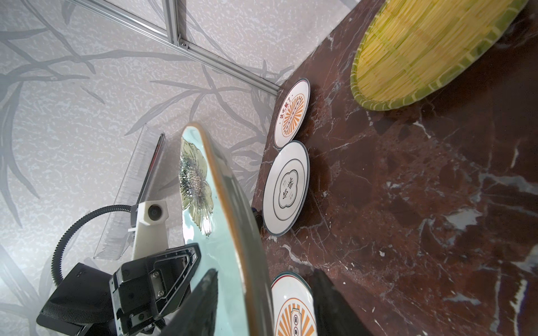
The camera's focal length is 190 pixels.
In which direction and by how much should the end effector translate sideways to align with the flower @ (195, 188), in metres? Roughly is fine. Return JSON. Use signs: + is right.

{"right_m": -0.07}

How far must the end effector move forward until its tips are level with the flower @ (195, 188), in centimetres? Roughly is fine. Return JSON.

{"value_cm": 10}

